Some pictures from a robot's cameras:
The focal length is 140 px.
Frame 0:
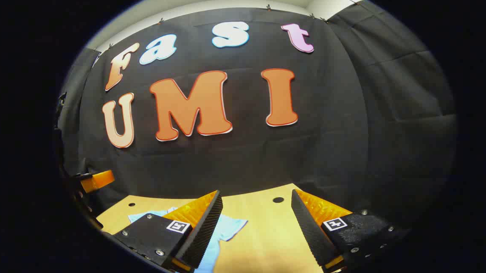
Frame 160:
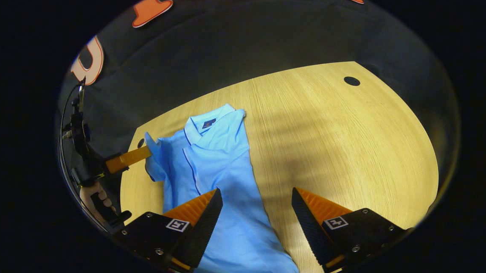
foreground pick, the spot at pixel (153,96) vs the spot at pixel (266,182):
The spot at pixel (266,182).
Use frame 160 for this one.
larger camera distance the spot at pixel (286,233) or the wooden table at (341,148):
The wooden table at (341,148).
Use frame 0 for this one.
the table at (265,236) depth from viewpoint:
12.1 inches.
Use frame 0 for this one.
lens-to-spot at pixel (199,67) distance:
20.5 inches.
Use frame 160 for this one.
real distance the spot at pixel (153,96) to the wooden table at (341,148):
23.9 inches.
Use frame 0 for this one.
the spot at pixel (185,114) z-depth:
21.7 inches.
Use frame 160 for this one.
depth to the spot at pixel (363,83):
10.3 inches.
